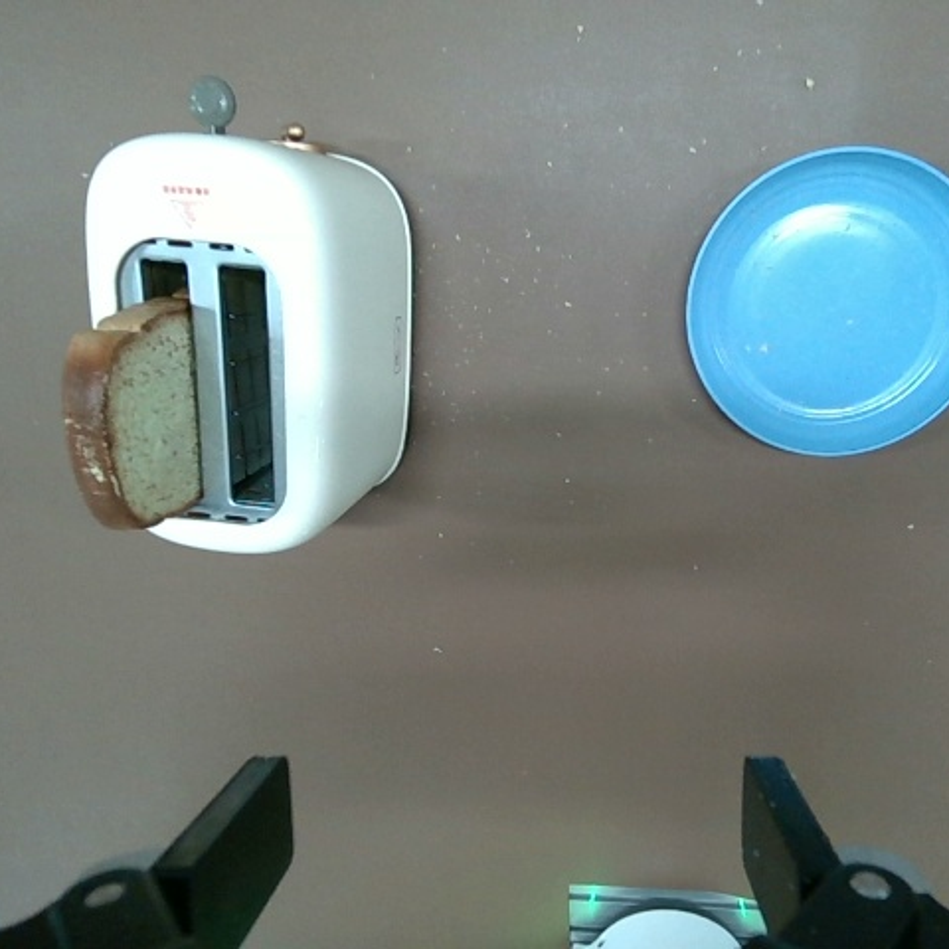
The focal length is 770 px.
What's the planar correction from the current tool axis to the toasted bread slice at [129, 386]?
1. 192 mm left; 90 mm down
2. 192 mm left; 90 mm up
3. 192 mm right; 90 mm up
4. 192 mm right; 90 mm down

2

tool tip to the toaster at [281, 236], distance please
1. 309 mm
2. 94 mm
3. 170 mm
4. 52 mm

1

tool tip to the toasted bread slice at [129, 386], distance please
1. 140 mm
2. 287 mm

2

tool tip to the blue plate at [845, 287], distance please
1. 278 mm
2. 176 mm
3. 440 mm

3

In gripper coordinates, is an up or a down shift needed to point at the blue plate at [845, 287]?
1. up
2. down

1

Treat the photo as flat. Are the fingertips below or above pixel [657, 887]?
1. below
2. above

2

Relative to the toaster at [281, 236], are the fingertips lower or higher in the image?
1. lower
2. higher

1

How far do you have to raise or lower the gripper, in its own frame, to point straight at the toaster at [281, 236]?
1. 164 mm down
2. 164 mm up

2

